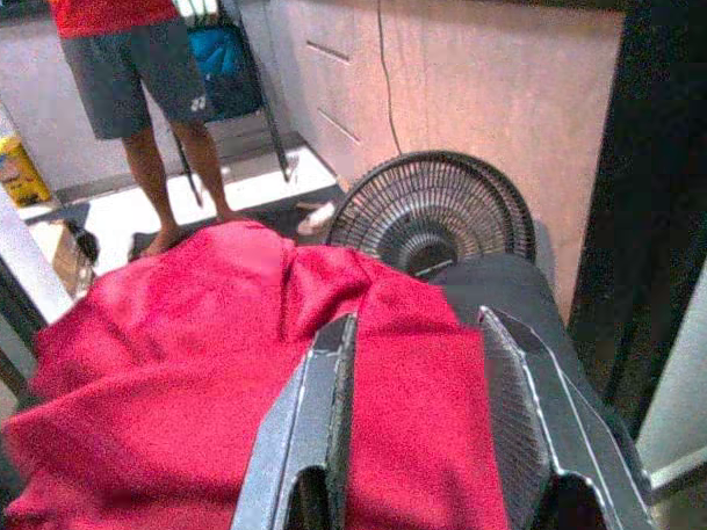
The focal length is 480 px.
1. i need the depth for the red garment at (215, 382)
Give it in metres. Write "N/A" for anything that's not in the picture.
0.177 m
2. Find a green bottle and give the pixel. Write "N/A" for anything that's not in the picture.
N/A
